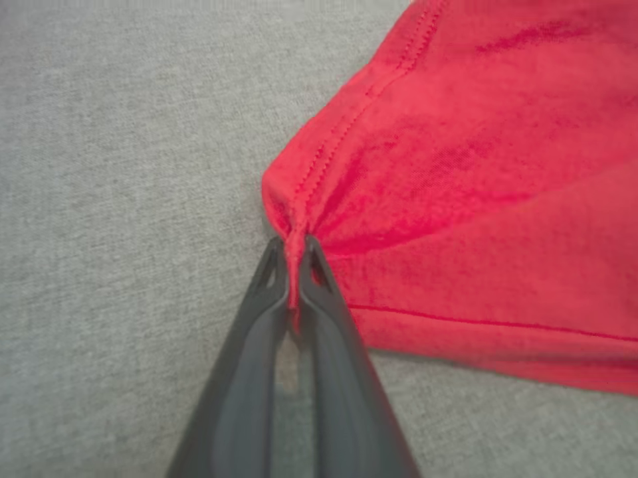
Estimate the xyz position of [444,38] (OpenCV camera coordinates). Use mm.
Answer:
(63, -101, 166)

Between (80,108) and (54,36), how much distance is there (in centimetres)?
5.0

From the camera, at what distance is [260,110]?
0.13 meters

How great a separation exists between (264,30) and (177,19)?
41 mm

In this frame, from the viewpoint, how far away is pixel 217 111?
124mm

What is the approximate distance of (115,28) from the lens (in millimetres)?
133

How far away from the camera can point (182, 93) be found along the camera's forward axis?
0.409 ft

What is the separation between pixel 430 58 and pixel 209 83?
0.11 metres

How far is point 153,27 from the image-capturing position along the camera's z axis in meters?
0.14

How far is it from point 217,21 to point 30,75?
0.276ft

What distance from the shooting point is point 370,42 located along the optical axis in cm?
15.9

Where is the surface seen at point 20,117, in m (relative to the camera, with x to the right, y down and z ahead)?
(-0.110, -0.045, 0.105)

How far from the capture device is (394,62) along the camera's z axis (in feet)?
0.52

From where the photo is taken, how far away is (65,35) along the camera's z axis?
12.7cm

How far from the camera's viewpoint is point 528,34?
18.0 centimetres

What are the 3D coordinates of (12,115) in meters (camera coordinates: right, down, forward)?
(-0.114, -0.046, 0.104)
